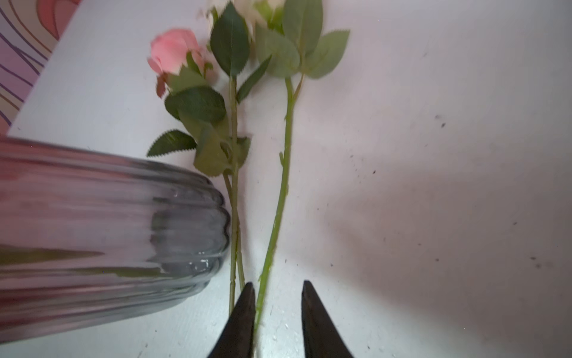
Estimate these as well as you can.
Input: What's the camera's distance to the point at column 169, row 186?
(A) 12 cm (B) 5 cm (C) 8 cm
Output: A
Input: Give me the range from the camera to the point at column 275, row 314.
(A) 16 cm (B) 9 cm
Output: A
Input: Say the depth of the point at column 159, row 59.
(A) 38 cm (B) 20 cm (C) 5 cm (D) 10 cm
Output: B
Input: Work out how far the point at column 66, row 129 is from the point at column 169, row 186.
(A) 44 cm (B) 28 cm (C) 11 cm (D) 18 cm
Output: B
